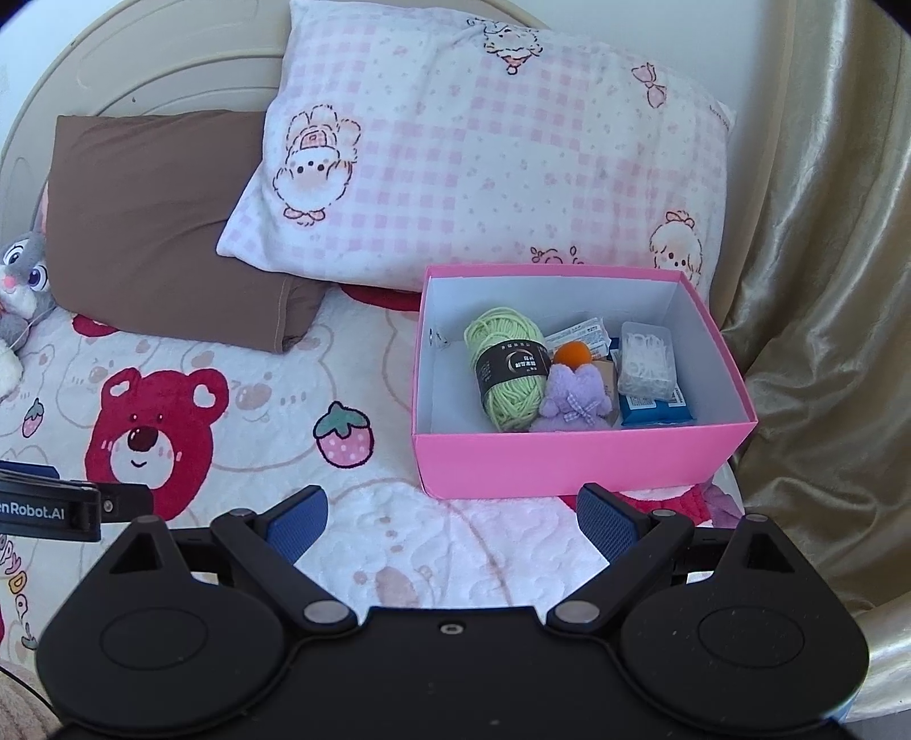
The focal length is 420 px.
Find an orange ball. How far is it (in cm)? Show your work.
Position in the image: (572, 353)
Edges: (556, 363), (588, 348)
Apparent size = √((588 − 556)² + (363 − 348)²) = 35 px
True size ≈ 3.5 cm
Depth = focal length × true size / apparent size = 420 × 3.5 / 35 = 42.0 cm
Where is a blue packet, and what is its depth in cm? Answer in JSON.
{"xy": [654, 407], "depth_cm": 39.8}
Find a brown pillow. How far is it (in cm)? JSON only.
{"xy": [153, 216], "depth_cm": 46.5}
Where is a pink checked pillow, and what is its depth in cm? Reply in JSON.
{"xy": [489, 148], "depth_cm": 44.1}
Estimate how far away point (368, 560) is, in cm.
34.4
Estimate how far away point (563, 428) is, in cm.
35.6
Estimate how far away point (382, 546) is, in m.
0.352
